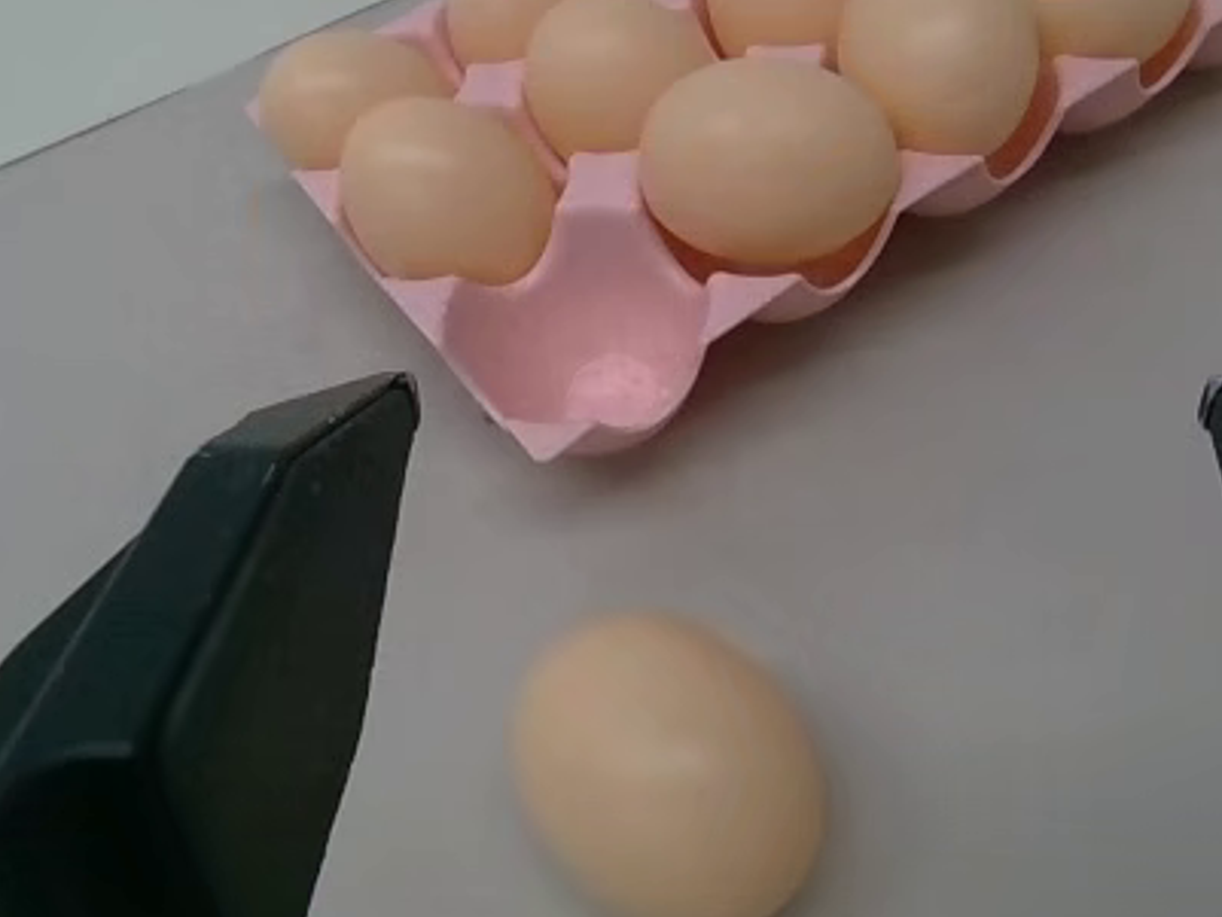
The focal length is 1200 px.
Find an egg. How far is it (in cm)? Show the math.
Pixel: (665, 772)
Edges: (564, 635), (777, 913)
Apparent size = √((777 - 564)² + (913 - 635)²) = 350 px
Actual size ≈ 4.7 cm
Distance from the camera = focal length · actual size / apparent size = 1200 · 4.7 / 350 = 16.1 cm
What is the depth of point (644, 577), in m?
0.211
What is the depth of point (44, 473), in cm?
23.8
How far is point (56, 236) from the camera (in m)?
0.286
